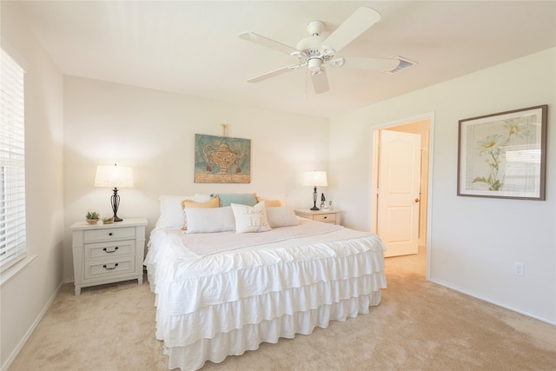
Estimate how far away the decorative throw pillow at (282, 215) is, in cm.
303.7
